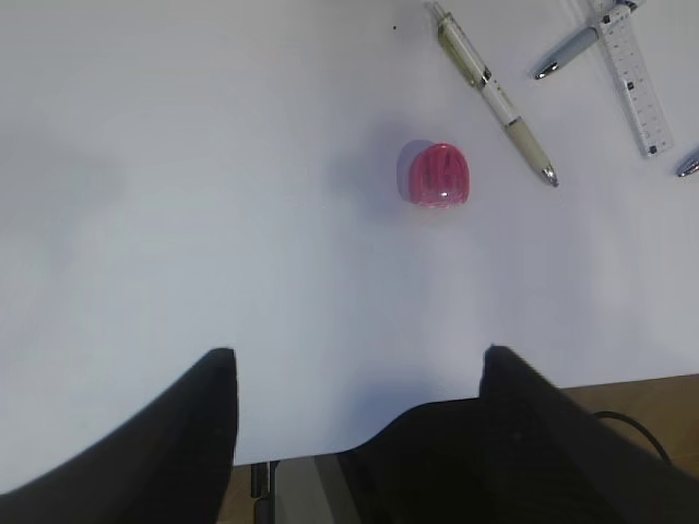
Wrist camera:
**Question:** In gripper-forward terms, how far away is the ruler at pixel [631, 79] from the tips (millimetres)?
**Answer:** about 308 mm

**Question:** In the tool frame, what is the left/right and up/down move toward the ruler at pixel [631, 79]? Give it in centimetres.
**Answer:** right 19.9 cm / up 4.4 cm

